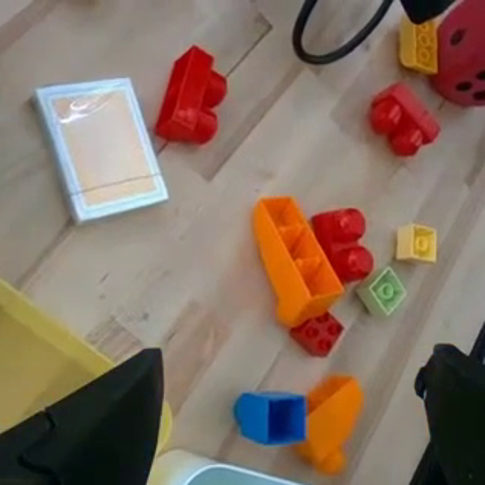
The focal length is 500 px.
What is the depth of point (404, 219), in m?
0.485
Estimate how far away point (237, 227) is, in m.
0.399
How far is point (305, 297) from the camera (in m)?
0.356
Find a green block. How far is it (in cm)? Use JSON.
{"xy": [383, 291], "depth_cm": 43.8}
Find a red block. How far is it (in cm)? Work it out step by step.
Position in the image: (199, 86)
Edges: (182, 142), (207, 52)
Apparent span = sqrt((207 - 182)**2 + (142 - 52)**2) = 93 px
True span ~ 6.9 cm
Depth = focal length * true span / apparent span = 500 * 6.9 / 93 = 37.1 cm
